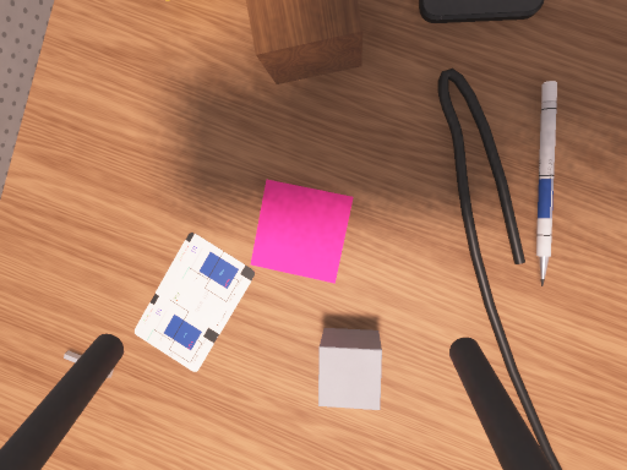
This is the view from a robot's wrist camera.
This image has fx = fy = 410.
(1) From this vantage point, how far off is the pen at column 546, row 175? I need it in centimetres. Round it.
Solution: around 25cm
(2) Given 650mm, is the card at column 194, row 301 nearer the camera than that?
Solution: yes
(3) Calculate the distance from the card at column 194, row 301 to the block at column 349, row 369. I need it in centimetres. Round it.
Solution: around 12cm
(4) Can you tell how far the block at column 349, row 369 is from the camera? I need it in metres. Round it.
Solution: around 0.24m
